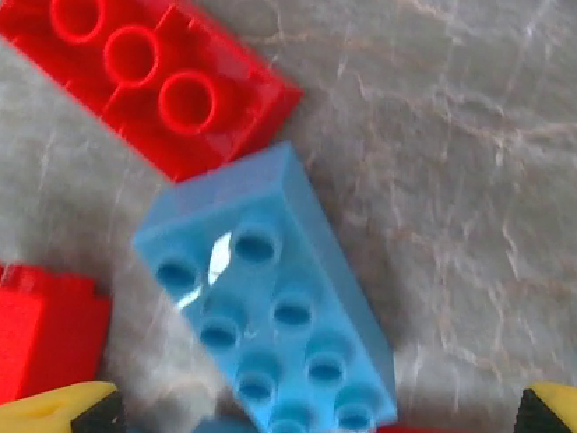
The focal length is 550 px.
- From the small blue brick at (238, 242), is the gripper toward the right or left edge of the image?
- Right.
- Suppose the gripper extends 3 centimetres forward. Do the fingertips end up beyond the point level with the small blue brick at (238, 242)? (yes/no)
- Yes.
